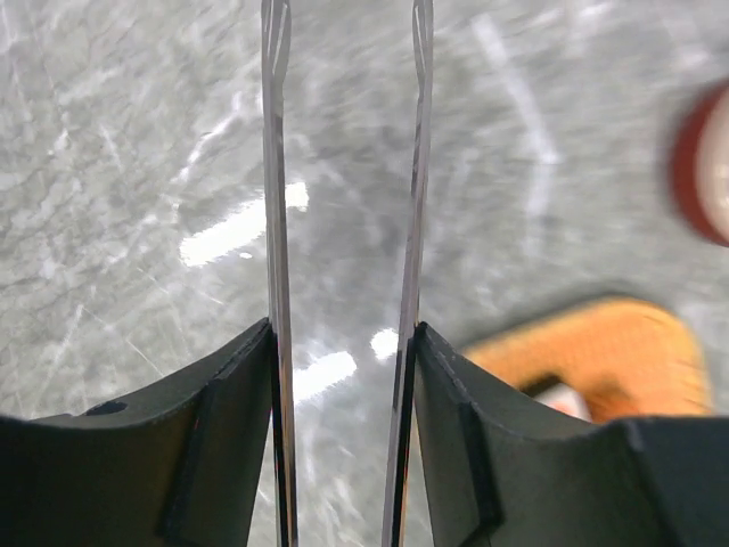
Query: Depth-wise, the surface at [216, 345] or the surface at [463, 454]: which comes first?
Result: The surface at [463, 454]
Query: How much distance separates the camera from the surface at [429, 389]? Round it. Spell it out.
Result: Eleven centimetres
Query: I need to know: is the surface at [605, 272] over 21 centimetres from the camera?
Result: Yes
